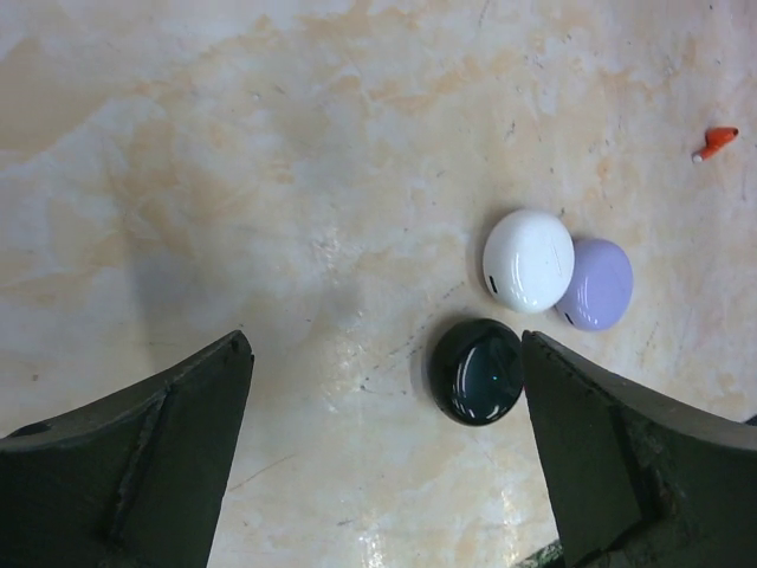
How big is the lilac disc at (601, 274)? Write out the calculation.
Physical size ≈ 4.7 cm
Endpoints: (584, 329), (612, 243)
Apparent size = √((612 − 584)² + (329 − 243)²) = 90 px
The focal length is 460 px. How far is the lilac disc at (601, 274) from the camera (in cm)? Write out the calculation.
Distance = focal length × physical size / apparent size = 460 × 4.7 / 90 = 24.0 cm
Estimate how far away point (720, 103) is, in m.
0.312
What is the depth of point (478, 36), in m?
0.209
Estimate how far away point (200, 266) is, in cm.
16.0
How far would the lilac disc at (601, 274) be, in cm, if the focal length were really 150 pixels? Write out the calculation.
Distance = focal length × physical size / apparent size = 150 × 4.7 / 90 = 7.8 cm
